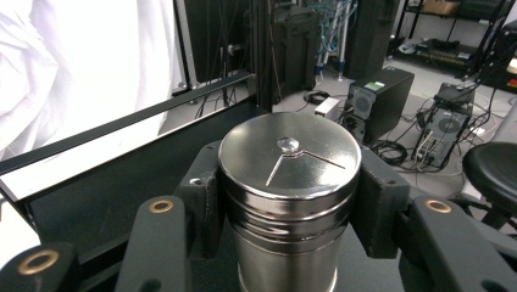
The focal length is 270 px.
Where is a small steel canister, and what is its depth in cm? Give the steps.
Pixel: (289, 153)
Opposite edges: (226, 202), (351, 202)
Size in the image = 351 - 226 = 125 px
Real size ~ 3.7 cm
Distance = focal length * real size / size in the image = 270 * 3.7 / 125 = 8.0 cm
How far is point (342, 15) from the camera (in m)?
1.961
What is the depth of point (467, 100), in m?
1.254
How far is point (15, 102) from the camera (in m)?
1.217
